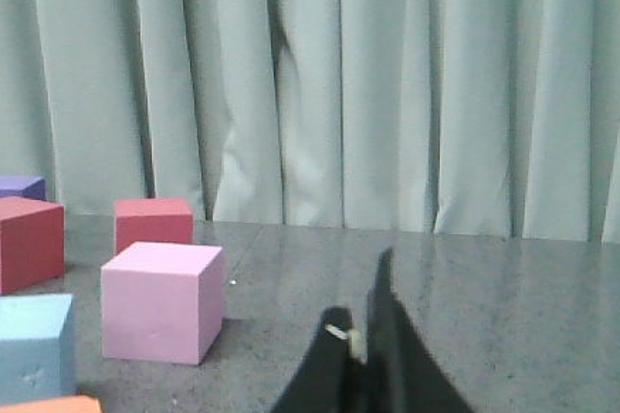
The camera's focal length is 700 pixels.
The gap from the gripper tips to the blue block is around 28.6 centimeters.
